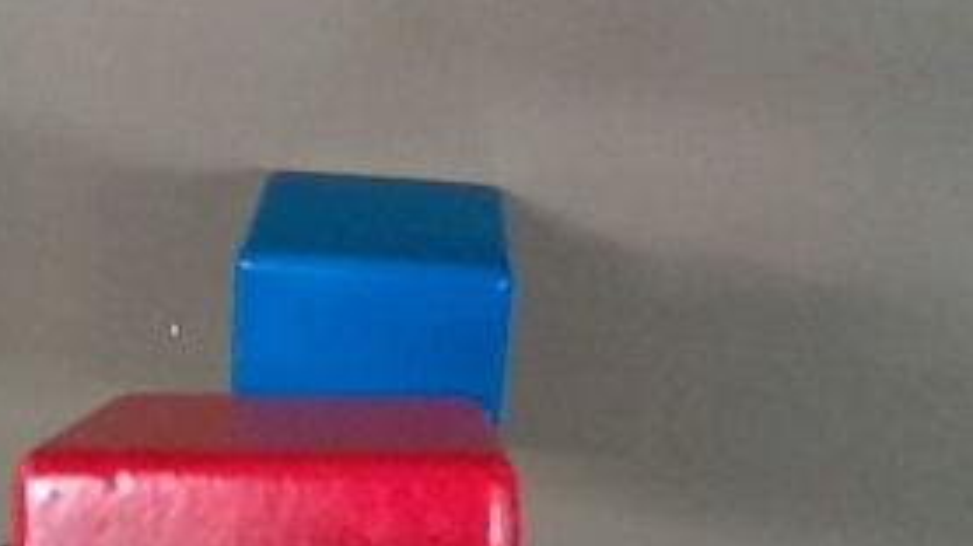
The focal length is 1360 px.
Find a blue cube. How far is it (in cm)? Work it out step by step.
Pixel: (376, 278)
Edges: (235, 281), (510, 304)
Size in pixels = √((510 − 235)² + (304 − 281)²) = 276 px
True size ≈ 5.0 cm
Depth = focal length × true size / size in pixels = 1360 × 5.0 / 276 = 24.6 cm
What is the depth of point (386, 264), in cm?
24.3
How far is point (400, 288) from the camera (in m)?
0.243
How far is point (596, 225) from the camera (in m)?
0.287
